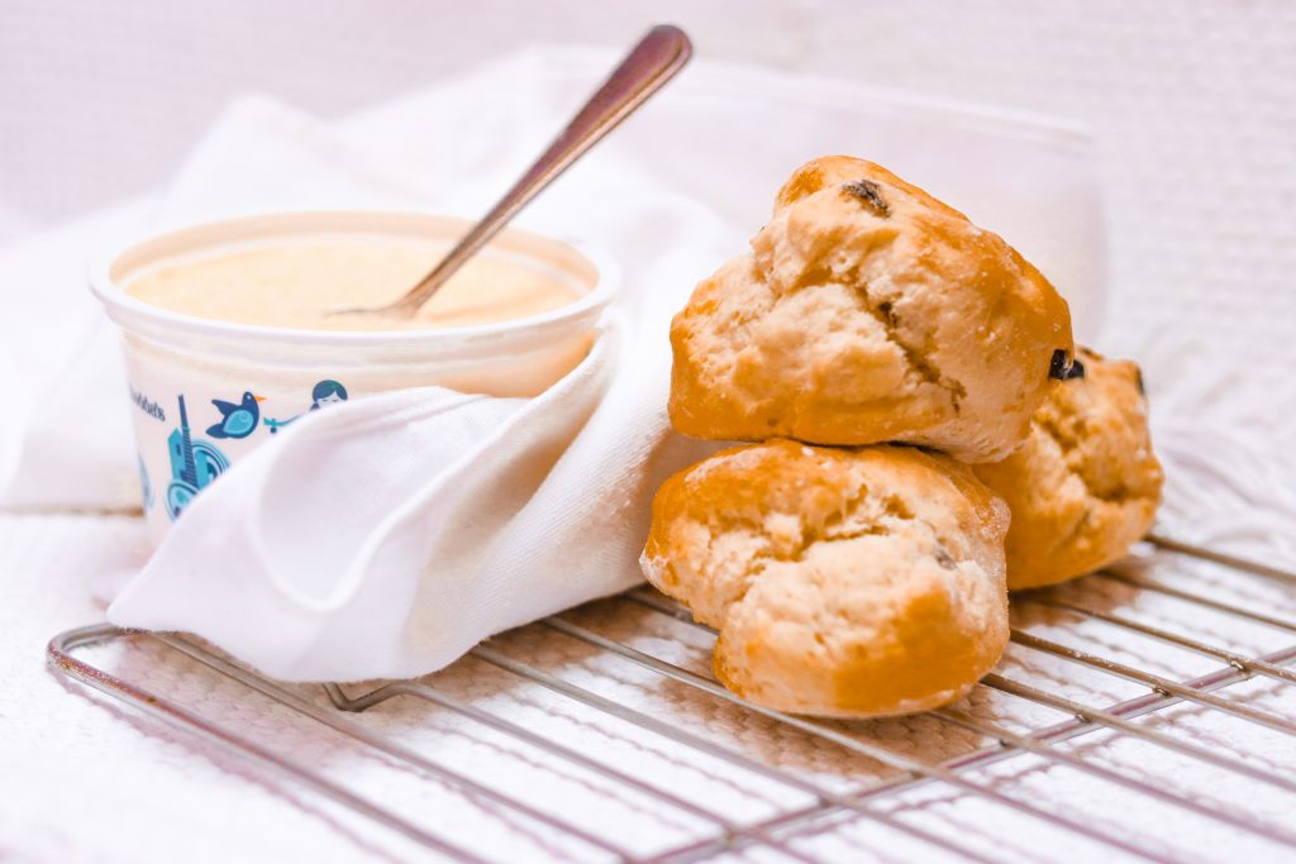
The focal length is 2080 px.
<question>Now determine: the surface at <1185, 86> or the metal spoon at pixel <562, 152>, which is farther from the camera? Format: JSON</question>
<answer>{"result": "surface at <1185, 86>"}</answer>
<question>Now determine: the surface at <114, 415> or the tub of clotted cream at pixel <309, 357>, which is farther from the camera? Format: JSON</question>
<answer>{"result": "surface at <114, 415>"}</answer>
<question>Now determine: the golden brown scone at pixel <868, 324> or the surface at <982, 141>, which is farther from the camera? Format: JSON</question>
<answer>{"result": "surface at <982, 141>"}</answer>
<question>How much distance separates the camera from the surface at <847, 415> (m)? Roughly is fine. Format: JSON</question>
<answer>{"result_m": 0.35}</answer>
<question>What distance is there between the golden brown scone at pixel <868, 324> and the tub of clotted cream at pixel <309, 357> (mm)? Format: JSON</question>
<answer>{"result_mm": 98}</answer>
